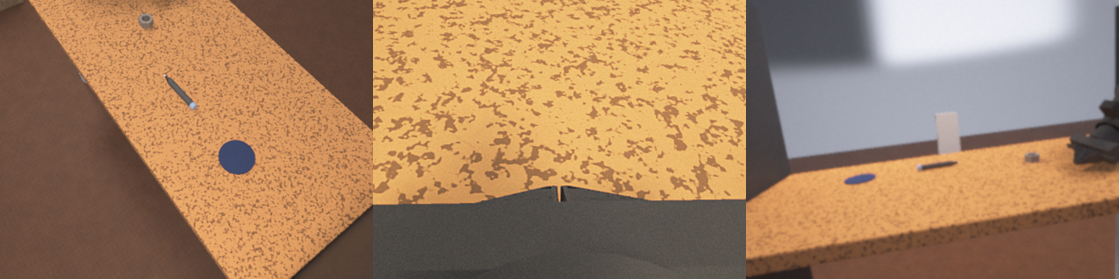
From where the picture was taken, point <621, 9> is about 0.292 m away.
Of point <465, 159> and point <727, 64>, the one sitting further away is point <727, 64>.
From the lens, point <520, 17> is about 0.259 m away.
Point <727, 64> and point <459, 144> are 0.192 m apart.
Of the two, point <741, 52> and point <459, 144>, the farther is point <741, 52>.
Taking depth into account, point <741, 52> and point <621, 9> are 0.096 m apart.
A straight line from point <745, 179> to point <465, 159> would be 0.134 m long.
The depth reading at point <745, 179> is 0.178 m.
